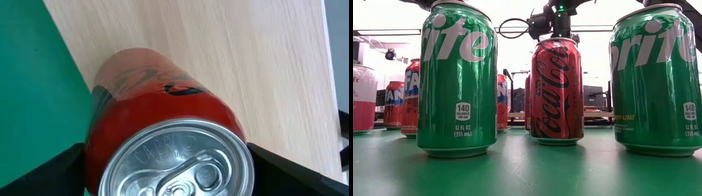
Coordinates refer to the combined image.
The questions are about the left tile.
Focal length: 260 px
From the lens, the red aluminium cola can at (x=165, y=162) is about 8.0 cm away.
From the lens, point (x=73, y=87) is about 22.9 cm away.
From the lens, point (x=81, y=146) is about 9.5 cm away.
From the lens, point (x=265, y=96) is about 23.4 cm away.
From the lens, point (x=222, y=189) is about 8.8 cm away.
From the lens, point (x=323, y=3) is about 22.4 cm away.
